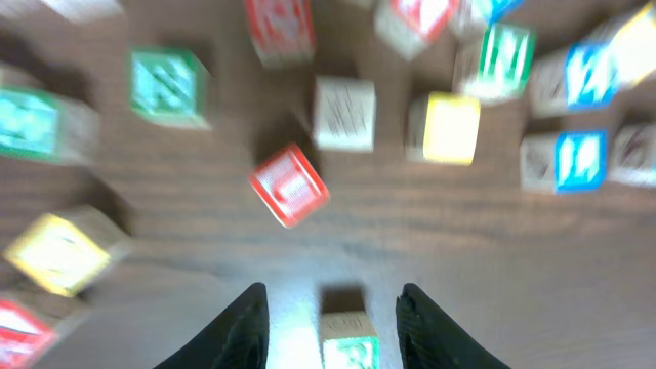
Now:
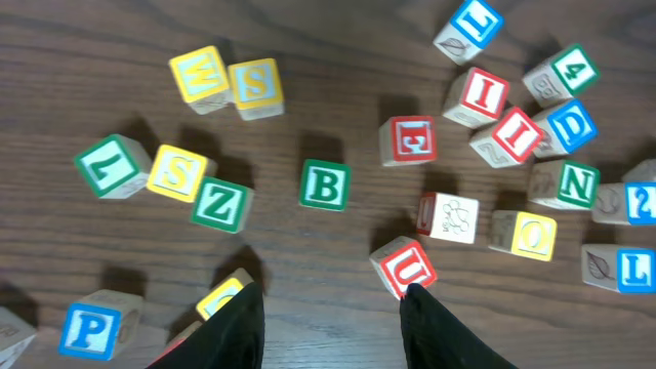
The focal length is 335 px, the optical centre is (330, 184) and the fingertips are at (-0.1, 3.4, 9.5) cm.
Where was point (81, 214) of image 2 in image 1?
out of view
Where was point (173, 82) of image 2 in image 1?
out of view
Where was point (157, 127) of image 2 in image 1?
out of view
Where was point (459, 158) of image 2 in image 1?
[363, 40]
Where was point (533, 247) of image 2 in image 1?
[451, 143]
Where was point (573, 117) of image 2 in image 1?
out of view
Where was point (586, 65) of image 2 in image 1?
out of view
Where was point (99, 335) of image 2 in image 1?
out of view
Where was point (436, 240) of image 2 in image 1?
[326, 148]
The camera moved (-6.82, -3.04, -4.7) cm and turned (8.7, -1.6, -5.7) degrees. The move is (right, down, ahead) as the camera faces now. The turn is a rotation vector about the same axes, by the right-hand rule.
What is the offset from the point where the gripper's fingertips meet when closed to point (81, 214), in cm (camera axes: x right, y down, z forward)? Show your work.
Match in image 1: out of view, so can't triangulate
Depth: about 22.6 cm
Right of the camera: about -17.1 cm
Down from the camera: about 2.1 cm
Offset = (right, down, depth) - fingertips = (-17.1, 2.1, 22.6) - (-0.1, 3.4, 9.5) = (-17.0, -1.3, 13.1) cm
Is that point where the fingertips would close? no
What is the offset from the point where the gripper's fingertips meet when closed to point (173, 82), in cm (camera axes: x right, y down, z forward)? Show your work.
Match in image 1: out of view, so can't triangulate
Depth: about 23.7 cm
Right of the camera = (x - centre x) * depth / focal length = (173 - 330) * 23.7 / 335 = -11.1 cm
Down from the camera = (y - centre y) * depth / focal length = (82 - 184) * 23.7 / 335 = -7.2 cm
Offset = (right, down, depth) - fingertips = (-11.1, -7.2, 23.7) - (-0.1, 3.4, 9.5) = (-11.0, -10.6, 14.2) cm
Is that point where the fingertips would close? no
